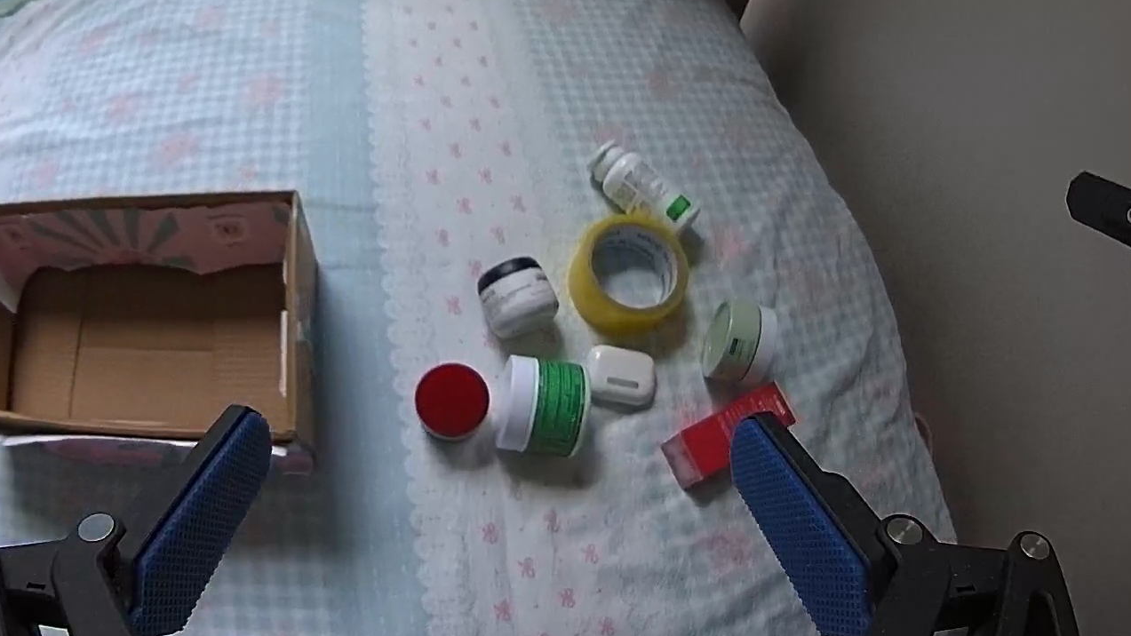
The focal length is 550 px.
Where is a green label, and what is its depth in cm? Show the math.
Location: (559, 413)
Opposite edges: (552, 454), (565, 362)
Size in the image = sqrt((565 - 552)^2 + (454 - 362)^2) = 93 px
Physical size: about 6.5 cm
Depth = focal length * physical size / size in the image = 550 * 6.5 / 93 = 38.4 cm
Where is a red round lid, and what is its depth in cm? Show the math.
Location: (450, 397)
Opposite edges: (452, 363), (452, 439)
Size in the image = 439 - 363 = 76 px
Physical size: about 5.3 cm
Depth = focal length * physical size / size in the image = 550 * 5.3 / 76 = 38.4 cm
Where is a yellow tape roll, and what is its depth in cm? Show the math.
Location: (624, 241)
Opposite edges: (569, 274), (688, 274)
Size in the image = 688 - 569 = 119 px
Physical size: about 10.1 cm
Depth = focal length * physical size / size in the image = 550 * 10.1 / 119 = 46.7 cm
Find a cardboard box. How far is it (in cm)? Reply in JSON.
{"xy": [105, 329], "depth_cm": 37.4}
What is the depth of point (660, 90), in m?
0.588
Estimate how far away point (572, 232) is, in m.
0.488
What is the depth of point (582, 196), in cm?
50.7
